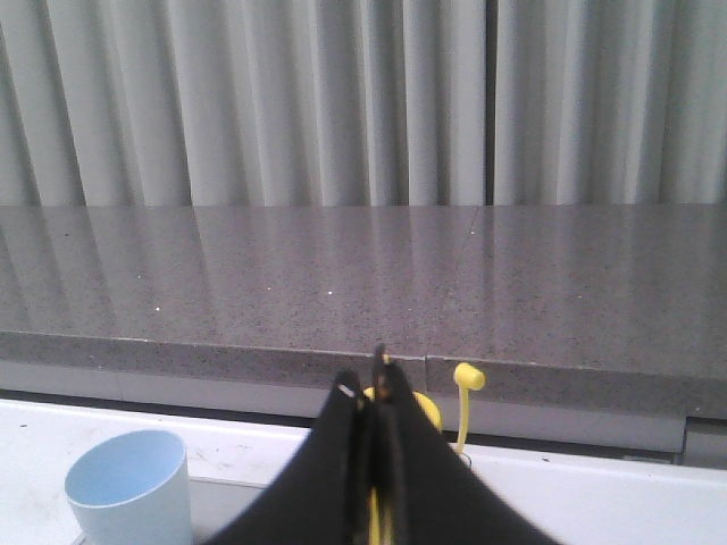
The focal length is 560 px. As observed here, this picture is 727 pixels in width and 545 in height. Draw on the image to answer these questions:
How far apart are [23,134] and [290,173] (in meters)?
0.60

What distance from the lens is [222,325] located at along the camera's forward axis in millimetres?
638

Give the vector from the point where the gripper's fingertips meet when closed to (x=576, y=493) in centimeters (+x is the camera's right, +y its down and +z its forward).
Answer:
(18.2, 16.8, 36.6)

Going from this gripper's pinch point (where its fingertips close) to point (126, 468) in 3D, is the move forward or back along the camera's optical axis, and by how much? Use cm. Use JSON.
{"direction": "forward", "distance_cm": 27.4}

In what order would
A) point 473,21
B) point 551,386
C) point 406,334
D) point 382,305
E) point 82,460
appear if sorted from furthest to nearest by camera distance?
point 473,21, point 382,305, point 406,334, point 551,386, point 82,460

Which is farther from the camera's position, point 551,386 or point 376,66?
point 376,66

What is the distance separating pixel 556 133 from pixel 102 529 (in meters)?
0.96

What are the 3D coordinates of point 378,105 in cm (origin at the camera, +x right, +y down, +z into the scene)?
(3.3, -27.3, 99.2)

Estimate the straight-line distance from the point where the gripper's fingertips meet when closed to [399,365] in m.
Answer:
0.43

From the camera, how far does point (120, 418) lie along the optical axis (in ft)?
2.12

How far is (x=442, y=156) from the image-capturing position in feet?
3.46

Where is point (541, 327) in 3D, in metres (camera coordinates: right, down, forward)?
(0.186, 0.070, 0.575)

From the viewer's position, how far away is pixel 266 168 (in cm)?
110.3

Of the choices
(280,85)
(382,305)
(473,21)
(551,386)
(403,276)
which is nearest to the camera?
(551,386)

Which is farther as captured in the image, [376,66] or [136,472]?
[376,66]

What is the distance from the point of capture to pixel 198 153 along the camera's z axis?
1.10 metres

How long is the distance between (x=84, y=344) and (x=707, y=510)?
0.63 metres

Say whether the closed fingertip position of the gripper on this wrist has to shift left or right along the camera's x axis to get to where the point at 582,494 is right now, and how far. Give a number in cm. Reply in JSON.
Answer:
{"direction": "right", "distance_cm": 18.6}

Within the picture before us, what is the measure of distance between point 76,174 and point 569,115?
1.05m

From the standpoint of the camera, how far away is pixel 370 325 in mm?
610

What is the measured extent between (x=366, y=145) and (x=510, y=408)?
0.65m

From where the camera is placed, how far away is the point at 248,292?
73.0cm

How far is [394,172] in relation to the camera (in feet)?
3.47

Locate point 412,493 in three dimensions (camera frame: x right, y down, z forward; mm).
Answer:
(7, 30, 71)

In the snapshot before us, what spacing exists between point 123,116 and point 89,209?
0.26 m

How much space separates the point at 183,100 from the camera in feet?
3.49
